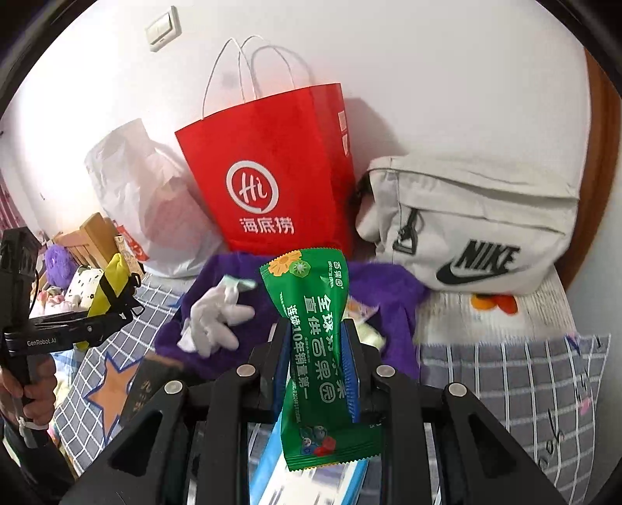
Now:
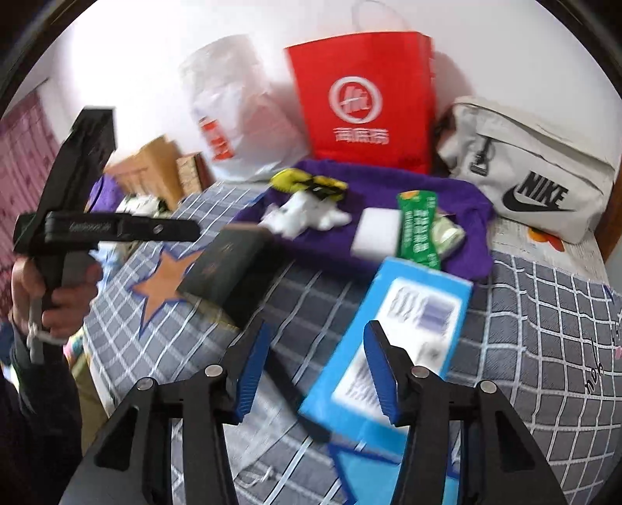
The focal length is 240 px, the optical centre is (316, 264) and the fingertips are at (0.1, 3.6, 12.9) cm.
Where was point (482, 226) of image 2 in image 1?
[407, 324]
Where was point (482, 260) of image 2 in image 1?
[407, 367]
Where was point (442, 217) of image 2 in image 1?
[360, 322]
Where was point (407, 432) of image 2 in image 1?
out of view
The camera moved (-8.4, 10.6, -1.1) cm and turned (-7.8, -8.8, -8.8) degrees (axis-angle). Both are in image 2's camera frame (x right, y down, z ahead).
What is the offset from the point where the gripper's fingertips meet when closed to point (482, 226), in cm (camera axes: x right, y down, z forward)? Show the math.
Match in image 1: (407, 324)
Lens distortion: too large to triangulate
Depth ≈ 25.6 cm
Right of the camera ≈ 21.7 cm
Down from the camera ≈ -5.0 cm
From the fingertips = (right, down, depth) − fingertips = (21.7, -5.0, 25.6) − (0.1, 3.6, 12.9) = (21.6, -8.6, 12.7) cm
If I closed now, would that point be between the fingertips? no
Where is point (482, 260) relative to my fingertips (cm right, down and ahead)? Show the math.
Match in image 1: (407, 367)
Lens distortion: too large to triangulate
Depth ≈ 22.3 cm
Right of the camera ≈ 18.7 cm
Down from the camera ≈ -0.4 cm
From the fingertips = (right, down, depth) − fingertips = (18.7, -0.4, 22.3) − (0.1, 3.6, 12.9) = (18.6, -4.0, 9.4) cm
If I closed now, would that point be between the fingertips? no
